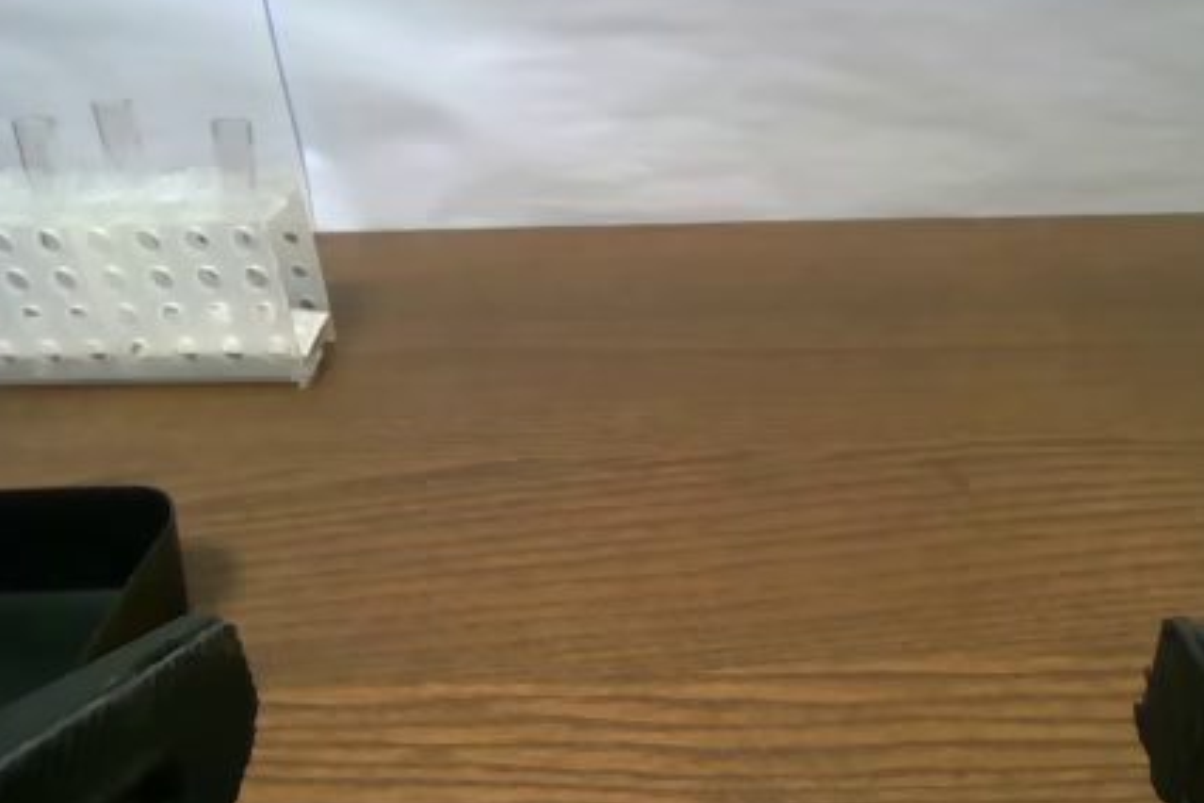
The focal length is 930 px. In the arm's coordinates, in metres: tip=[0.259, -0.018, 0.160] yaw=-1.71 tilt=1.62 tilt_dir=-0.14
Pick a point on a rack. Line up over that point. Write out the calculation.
Rack: pixel (100, 284)
Spot straight below the gripper: below the picture
Error right in the picture ≈ -0.300 m
Error up in the picture ≈ 0.305 m
Picture right, in the arm's axes = (cos(yaw), sin(yaw)) = (cos(-1.71), sin(-1.71)) = (-0.139, -0.990)
Picture up, in the arm's axes = (-sin(yaw), cos(yaw)) = (0.990, -0.139)
Move = error right × picture right + error up × picture up = -0.300 × (-0.139, -0.990) + 0.305 × (0.990, -0.139) = (0.344, 0.255) m
New position = tip + move = (0.259, -0.018) + (0.344, 0.255) = (0.603, 0.237) m
Distance to move = √(0.344² + 0.255²) = 0.428 m
Already lined up (within 0.02 m)? 0.428 ≥ 0.02, so no
